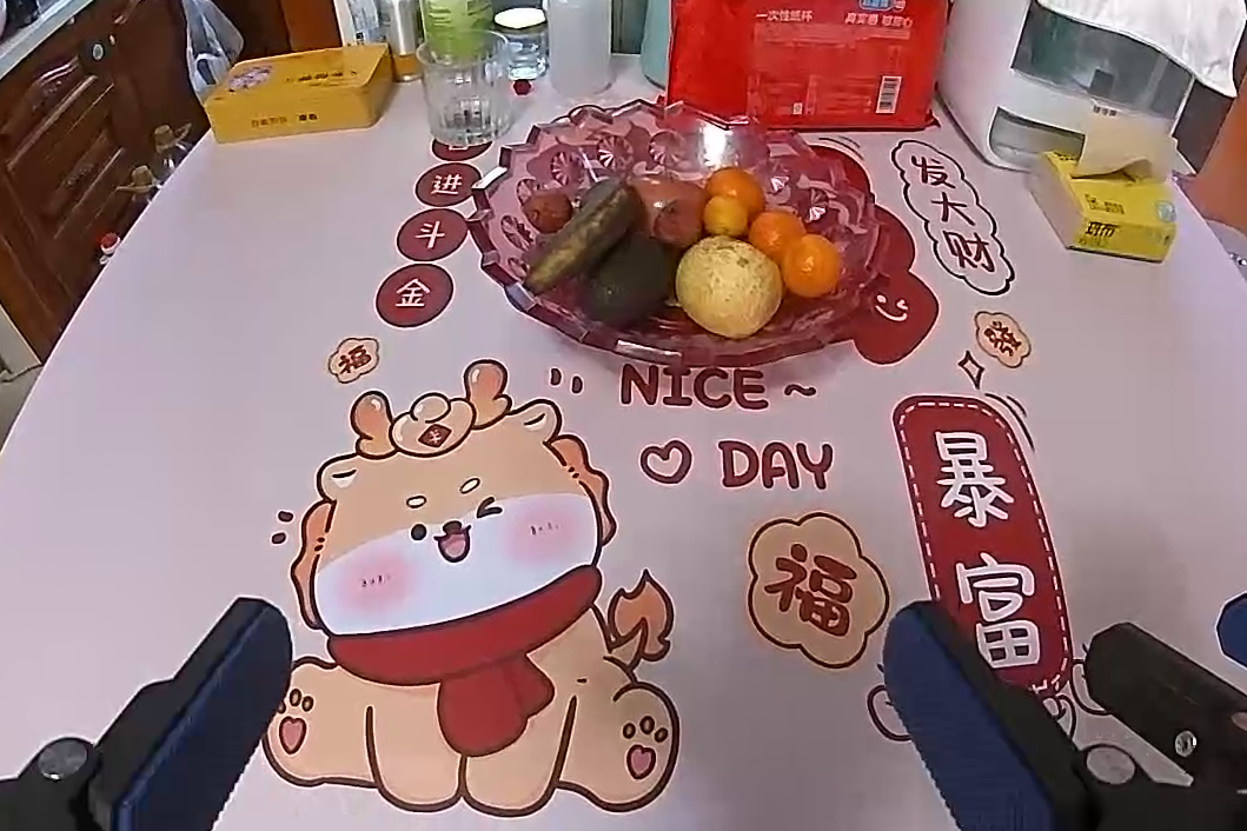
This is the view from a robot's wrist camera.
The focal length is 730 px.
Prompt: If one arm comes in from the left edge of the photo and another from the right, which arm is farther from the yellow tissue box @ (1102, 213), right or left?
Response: Left

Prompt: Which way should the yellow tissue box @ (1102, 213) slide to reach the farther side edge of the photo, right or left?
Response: Left

